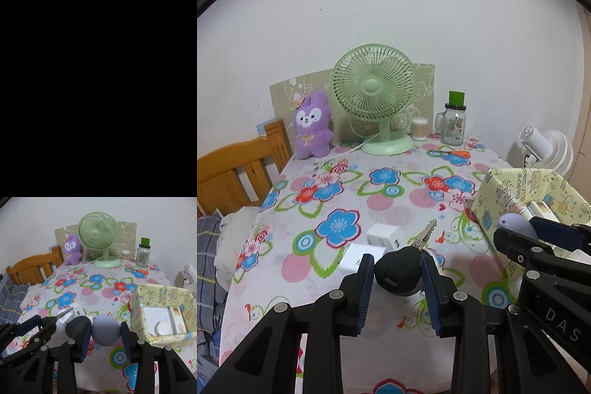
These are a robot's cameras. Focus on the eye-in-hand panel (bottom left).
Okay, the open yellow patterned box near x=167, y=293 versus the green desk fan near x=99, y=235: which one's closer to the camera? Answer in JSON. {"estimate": "open yellow patterned box"}
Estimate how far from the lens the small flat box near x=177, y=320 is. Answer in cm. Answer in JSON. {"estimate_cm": 19.8}
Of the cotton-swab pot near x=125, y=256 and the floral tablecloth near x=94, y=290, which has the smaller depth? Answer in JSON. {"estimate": "floral tablecloth"}
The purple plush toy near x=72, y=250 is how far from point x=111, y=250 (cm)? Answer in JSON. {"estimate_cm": 26.8}
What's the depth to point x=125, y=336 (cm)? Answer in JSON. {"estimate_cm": 8.8}
